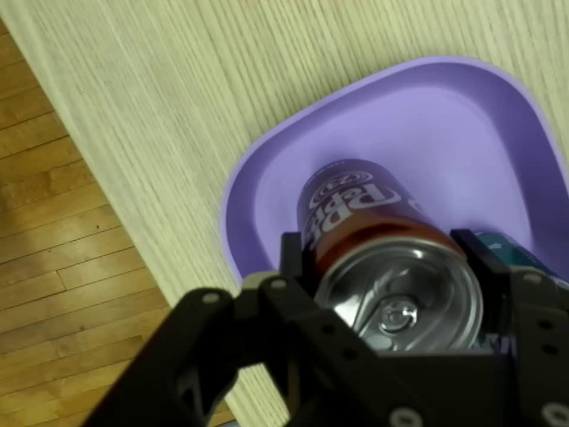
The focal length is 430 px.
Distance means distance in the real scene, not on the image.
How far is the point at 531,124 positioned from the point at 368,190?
4.42 inches

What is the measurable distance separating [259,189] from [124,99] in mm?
95

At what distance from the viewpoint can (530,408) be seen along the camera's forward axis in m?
0.072

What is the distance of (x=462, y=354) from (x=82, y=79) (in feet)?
0.816

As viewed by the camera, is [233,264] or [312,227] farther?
[233,264]

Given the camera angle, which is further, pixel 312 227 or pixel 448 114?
pixel 448 114

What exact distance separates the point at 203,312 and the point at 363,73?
18.2 centimetres

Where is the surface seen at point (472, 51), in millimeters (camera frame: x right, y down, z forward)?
(104, -90, 238)

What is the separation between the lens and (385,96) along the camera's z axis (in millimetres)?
245

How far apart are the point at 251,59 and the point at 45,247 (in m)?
1.071

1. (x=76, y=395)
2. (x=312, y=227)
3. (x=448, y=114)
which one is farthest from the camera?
(x=76, y=395)

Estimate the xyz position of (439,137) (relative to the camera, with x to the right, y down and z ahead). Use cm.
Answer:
(9.0, -4.4, 24.9)

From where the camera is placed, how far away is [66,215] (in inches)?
43.16

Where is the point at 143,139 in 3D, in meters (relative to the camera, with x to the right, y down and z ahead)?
(-0.085, -0.045, 0.264)

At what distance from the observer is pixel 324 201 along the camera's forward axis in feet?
0.582

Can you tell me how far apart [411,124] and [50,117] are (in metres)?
1.000

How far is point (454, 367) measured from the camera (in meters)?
0.093

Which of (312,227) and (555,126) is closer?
(312,227)

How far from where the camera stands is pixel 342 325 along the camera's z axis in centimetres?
9.8

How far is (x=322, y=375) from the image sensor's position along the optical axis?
0.085m

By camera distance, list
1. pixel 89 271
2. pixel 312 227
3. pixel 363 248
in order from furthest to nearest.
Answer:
pixel 89 271, pixel 312 227, pixel 363 248

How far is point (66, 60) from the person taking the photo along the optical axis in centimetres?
25.3

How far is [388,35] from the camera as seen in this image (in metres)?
0.238
